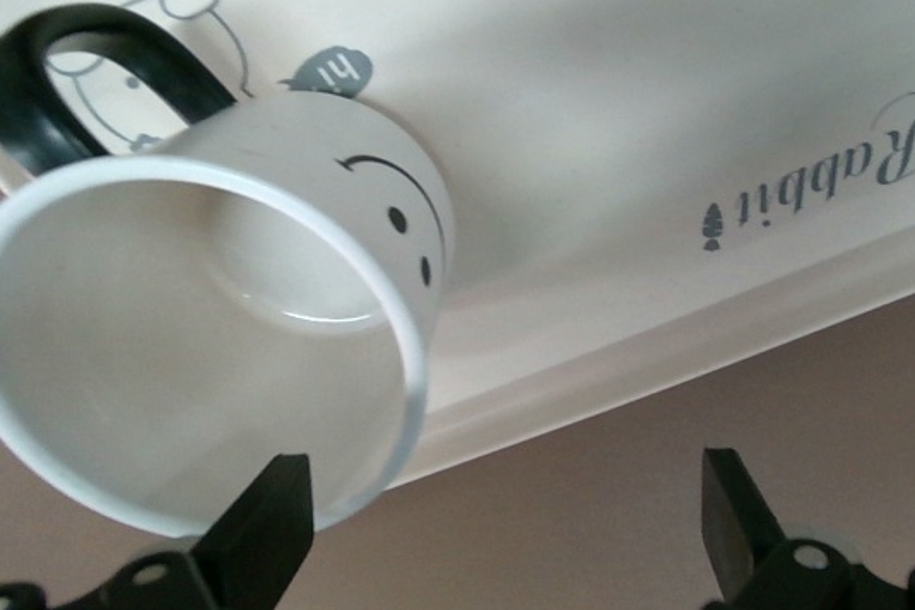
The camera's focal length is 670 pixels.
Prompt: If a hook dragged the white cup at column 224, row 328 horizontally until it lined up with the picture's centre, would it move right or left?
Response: Right

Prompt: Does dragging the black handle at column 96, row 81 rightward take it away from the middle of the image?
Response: No

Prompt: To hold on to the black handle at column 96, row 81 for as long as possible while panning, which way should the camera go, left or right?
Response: Left

